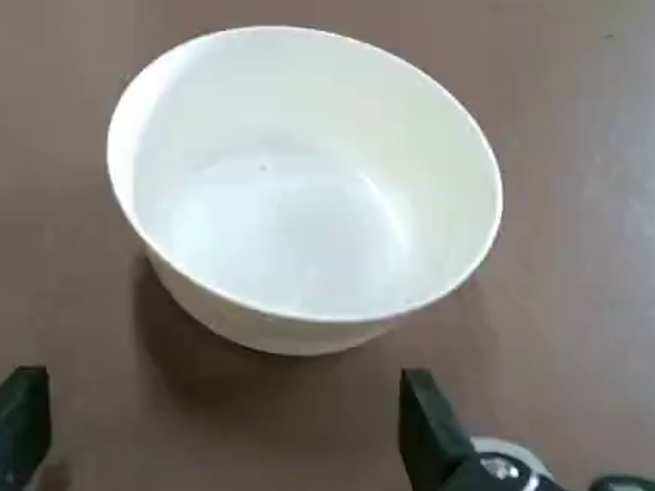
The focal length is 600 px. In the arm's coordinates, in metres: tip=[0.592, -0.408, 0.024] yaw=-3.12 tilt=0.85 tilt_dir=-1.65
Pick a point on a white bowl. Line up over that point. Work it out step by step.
White bowl: pixel (304, 191)
Spot straight below the gripper: (222, 410)
Offset right in the image ≈ 0.027 m
Offset up in the image ≈ 0.082 m
Image right, in the arm's axes = (cos(yaw), sin(yaw)) = (cos(-3.12), sin(-3.12)) = (-1.000, -0.022)
Image up, in the arm's axes = (-sin(yaw), cos(yaw)) = (0.022, -1.000)
Move = offset right × image right + offset up × image up = 0.027 × (-1.000, -0.022) + 0.082 × (0.022, -1.000) = (-0.025, -0.083) m
Target = tip + move = (0.592, -0.408) + (-0.025, -0.083) = (0.567, -0.491) m
Distance to move = √((-0.025)² + (-0.083)²) = 0.087 m
Lined up to begin with (within 0.02 m)? 0.087 ≥ 0.02, so no
